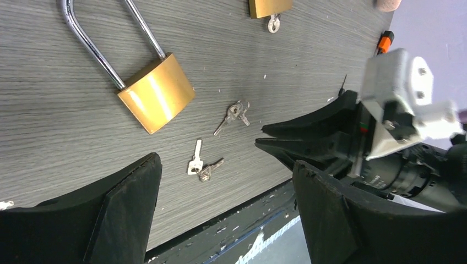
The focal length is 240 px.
Prompt: Starting a slow upward pan at the bottom of the picture, which would a viewer see before the other: the key @ (195, 165) or the brass padlock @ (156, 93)?
Response: The key.

Prompt: Answer true or false: in the wrist camera view, the gripper is to the right of the brass padlock.
Response: True.

Prompt: Scrolling through this picture from its upper end, which of the brass padlock or the key @ (195, 165) do you come across first?
Response: The brass padlock.

